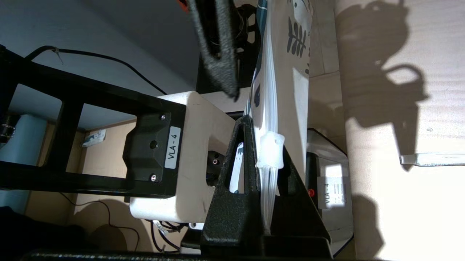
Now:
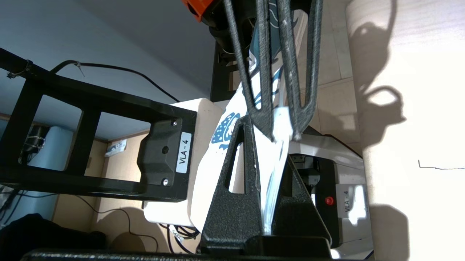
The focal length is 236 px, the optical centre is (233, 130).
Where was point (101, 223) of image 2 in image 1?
[78, 215]
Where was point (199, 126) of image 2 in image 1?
[188, 120]
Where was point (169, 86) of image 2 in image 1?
[152, 75]
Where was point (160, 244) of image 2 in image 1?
[141, 236]
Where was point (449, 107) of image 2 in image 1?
[430, 106]
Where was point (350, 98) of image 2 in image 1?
[332, 93]
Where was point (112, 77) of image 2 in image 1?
[90, 64]
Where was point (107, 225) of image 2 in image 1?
[85, 218]
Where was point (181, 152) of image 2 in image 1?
[169, 147]
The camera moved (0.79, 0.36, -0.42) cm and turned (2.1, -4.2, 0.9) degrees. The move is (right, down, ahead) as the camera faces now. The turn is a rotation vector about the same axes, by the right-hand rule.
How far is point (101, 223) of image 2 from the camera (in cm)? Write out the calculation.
Same point in image 1: (78, 215)
Lens distortion: small
Corrected for the turn = (78, 215) rotated by (-2.1, 4.2, -0.9) degrees = (101, 223)
Disparity in x = 101 - 101 = 0 px, too small to triangulate
Depth by eye ≈ 164.1 cm
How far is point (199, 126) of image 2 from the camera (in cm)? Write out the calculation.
Same point in image 1: (188, 120)
Lens distortion: small
Corrected for the turn = (188, 120) rotated by (-2.1, 4.2, -0.9) degrees = (206, 129)
Disparity in x = 206 - 199 = 7 px, too small to triangulate
Depth by eye ≈ 24.7 cm
